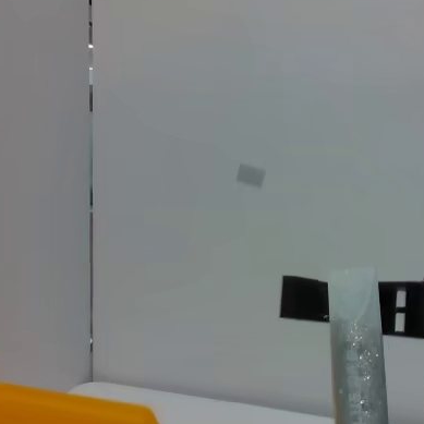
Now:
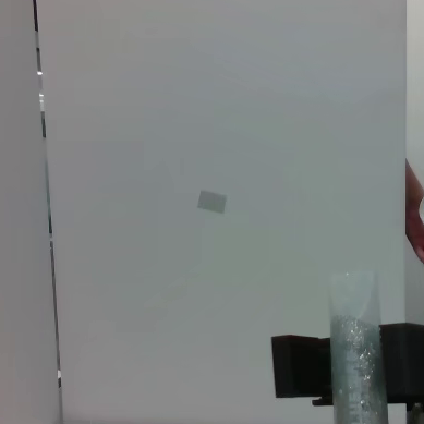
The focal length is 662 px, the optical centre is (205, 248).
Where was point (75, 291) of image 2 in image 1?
[111, 254]
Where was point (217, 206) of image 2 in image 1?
[255, 179]
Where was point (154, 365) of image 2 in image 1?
[183, 332]
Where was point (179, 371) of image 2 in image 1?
[207, 339]
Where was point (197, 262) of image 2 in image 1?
[232, 233]
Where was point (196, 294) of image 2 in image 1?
[229, 265]
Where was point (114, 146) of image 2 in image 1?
[159, 114]
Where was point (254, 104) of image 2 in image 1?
[300, 79]
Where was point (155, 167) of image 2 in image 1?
[197, 137]
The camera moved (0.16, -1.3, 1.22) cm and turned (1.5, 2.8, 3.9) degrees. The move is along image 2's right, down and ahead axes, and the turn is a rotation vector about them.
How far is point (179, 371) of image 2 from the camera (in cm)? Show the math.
In image 1: (207, 339)
Lens distortion: small
Without the rotation = (207, 339) rotated by (-1.5, -2.8, -3.9) degrees = (181, 358)
Shift in y = 358 − 371 = -13 px
Pixels from centre = 358 − 248 = 110 px
Depth = (focal length × move down − pixels from centre × move ahead) / shift = (662 × (-1.3) − 110 × 1.22) / (-13) = (-860.6 − 134.2) / (-13) = -994.8 / (-13) = 76.5 cm
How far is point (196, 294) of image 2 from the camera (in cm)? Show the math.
In image 1: (229, 265)
Lens distortion: small
Without the rotation = (229, 265) rotated by (-1.5, -2.8, -3.9) degrees = (198, 282)
Shift in y = 282 − 294 = -12 px
Pixels from centre = 282 − 248 = 34 px
Depth = (focal length × move down − pixels from centre × move ahead) / shift = (662 × (-1.3) − 34 × 1.22) / (-12) = (-860.6 − 41.48) / (-12) = -902.08 / (-12) = 75.2 cm
